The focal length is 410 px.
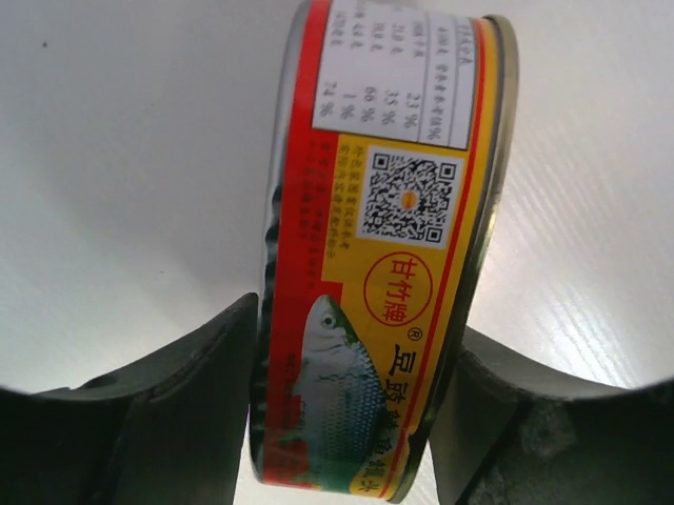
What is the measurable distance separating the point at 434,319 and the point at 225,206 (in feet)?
0.300

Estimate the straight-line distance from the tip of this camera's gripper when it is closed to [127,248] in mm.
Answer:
78

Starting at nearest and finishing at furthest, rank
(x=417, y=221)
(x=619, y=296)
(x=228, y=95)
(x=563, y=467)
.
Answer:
(x=563, y=467)
(x=417, y=221)
(x=228, y=95)
(x=619, y=296)

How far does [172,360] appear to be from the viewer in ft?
0.287

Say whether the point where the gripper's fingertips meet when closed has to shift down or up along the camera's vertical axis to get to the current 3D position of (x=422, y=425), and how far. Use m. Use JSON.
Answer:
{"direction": "down", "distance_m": 0.022}

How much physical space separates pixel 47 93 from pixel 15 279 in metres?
0.071

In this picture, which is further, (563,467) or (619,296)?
(619,296)

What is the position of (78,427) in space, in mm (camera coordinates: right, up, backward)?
(-31, -20, -48)

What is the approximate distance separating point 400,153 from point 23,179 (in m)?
0.138

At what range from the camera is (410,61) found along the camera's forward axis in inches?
2.83

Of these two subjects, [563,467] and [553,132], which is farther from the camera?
[553,132]

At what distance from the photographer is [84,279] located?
153mm

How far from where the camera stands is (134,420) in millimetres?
58

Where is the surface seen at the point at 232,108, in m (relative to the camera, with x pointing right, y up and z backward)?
(-0.036, 0.048, -0.135)

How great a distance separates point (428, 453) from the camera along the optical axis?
0.621 feet

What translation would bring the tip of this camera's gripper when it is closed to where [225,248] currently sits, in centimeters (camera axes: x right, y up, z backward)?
(-4.0, 2.0, -0.2)

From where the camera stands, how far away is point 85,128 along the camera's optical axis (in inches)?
5.32

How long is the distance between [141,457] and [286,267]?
1.53 inches

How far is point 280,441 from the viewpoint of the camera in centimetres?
9.7

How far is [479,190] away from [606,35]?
0.336 feet

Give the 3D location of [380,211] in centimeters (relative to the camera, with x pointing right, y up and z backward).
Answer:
(0.8, 0.8, -7.7)

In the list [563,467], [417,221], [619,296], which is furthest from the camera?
[619,296]

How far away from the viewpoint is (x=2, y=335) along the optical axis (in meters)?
0.160

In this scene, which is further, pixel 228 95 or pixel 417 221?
pixel 228 95

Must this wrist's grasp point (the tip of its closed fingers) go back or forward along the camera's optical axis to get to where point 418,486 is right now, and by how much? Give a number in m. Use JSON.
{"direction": "forward", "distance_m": 0.046}

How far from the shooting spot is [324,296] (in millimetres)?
82

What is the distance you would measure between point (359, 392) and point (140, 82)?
0.385ft
